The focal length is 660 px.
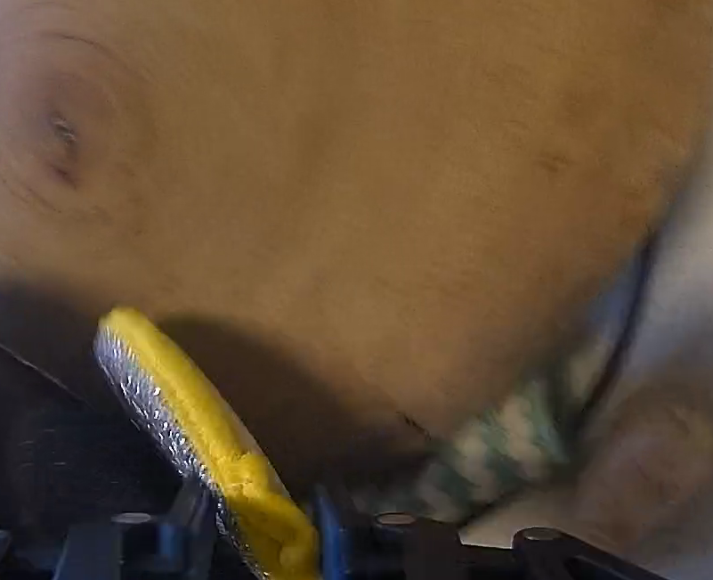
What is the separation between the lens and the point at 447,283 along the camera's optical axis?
6.92 inches

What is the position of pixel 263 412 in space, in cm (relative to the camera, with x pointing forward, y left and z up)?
(21.7, 3.0, -4.0)

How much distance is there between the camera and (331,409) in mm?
209

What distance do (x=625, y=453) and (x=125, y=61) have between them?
0.201 meters

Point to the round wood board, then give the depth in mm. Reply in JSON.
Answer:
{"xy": [255, 67], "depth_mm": 160}

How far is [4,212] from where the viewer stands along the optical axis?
0.676 feet

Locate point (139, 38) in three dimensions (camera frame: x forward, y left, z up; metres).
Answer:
(0.164, 0.057, 0.069)

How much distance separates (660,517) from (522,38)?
0.498 ft

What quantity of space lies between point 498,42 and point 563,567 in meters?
0.112

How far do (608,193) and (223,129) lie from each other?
0.100 meters

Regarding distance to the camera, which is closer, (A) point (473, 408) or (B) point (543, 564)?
(B) point (543, 564)

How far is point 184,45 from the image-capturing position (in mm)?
162

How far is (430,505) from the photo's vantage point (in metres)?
0.212

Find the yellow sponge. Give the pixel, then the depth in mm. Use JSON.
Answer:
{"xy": [228, 459], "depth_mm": 124}

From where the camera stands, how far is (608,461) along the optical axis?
21.4cm

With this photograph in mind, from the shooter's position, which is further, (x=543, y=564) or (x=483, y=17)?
(x=483, y=17)

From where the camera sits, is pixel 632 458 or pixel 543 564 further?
pixel 632 458

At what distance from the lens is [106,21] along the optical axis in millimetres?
164

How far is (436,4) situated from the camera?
142 mm
